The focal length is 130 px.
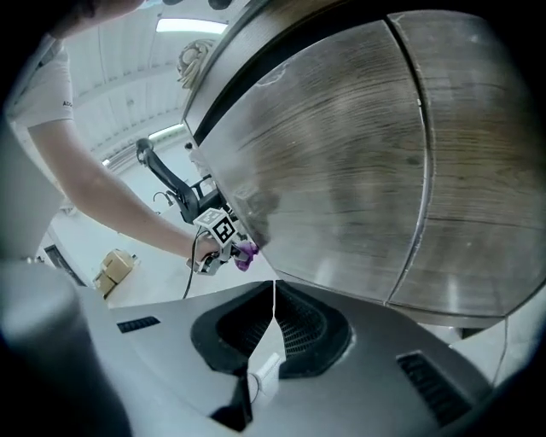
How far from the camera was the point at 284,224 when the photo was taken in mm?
255

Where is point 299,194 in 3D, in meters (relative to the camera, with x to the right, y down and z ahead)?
(0.037, -0.036, 0.187)

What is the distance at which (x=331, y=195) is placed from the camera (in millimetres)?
156

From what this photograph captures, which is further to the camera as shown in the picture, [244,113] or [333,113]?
[244,113]

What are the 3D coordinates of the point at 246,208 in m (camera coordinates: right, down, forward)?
(-0.065, -0.023, 0.304)

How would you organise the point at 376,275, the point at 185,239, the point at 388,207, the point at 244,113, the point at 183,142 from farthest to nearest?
the point at 183,142
the point at 185,239
the point at 376,275
the point at 244,113
the point at 388,207

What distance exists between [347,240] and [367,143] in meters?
0.14

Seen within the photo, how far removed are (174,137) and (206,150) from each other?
5174mm

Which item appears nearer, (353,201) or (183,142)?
(353,201)

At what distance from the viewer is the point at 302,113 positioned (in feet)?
0.37

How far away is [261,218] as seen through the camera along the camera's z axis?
0.961 ft

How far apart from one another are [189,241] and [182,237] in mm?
21

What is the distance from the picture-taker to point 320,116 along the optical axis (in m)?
0.10

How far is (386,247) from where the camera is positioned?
0.15 metres

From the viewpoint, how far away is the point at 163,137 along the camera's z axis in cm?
308.3

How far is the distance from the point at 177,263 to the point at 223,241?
1.30m

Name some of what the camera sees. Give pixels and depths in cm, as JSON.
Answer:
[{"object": "brushed steel doors", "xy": [341, 170], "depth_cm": 12.9}, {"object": "cloth", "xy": [242, 265], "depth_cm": 40.9}]

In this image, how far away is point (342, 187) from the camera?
14.1 cm
